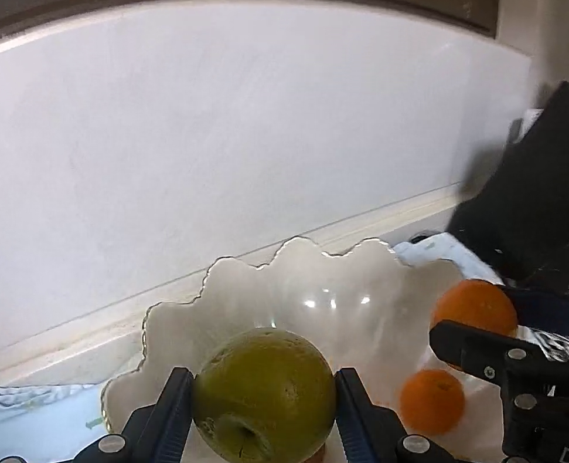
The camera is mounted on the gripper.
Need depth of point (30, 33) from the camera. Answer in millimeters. Close to 132 mm.
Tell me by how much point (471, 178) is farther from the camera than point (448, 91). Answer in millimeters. Depth difference is 115 mm.
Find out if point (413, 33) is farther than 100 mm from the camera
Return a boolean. true
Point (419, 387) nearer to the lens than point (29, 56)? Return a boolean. false
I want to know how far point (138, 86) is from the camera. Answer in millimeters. Approximately 177 mm.
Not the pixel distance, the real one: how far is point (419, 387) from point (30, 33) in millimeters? 307 mm
